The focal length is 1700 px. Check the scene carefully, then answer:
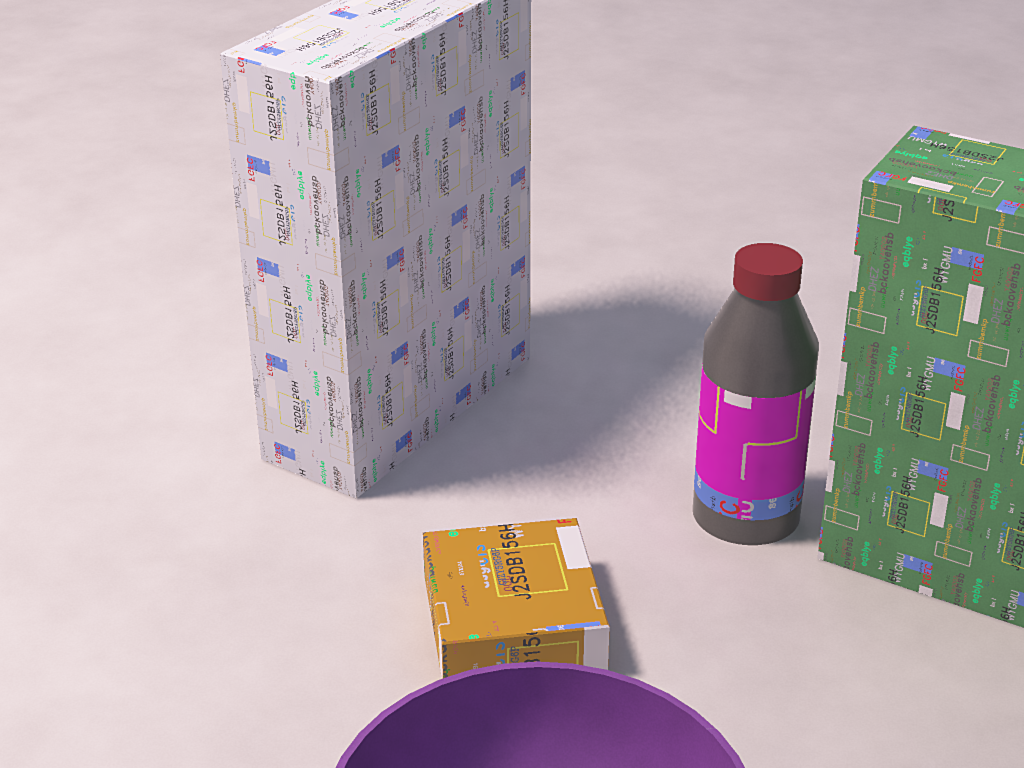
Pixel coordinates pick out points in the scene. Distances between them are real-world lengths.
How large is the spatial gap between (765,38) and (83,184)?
55.1 centimetres

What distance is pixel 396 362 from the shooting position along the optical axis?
0.832 m

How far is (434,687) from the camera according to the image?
2.078 feet

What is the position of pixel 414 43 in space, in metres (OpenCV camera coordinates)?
(-0.044, -0.153, 0.764)

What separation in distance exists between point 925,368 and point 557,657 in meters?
0.198

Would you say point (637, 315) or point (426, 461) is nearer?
point (426, 461)

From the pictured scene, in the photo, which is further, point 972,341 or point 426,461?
point 426,461

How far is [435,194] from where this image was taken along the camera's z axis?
0.816 metres

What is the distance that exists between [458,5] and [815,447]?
0.946 feet

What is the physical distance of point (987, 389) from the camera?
0.708 meters

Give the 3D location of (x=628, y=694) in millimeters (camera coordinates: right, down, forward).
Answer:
(44, 116, 638)

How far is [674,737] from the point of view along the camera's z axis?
630 millimetres

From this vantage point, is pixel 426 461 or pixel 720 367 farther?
pixel 426 461

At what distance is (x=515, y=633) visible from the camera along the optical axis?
714mm

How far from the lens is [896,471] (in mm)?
752

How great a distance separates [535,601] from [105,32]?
81.1 centimetres

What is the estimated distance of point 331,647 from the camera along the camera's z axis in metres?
0.748

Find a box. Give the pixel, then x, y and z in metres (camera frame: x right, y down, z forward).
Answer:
[380,223], at (-0.061, -0.074, 0.784)
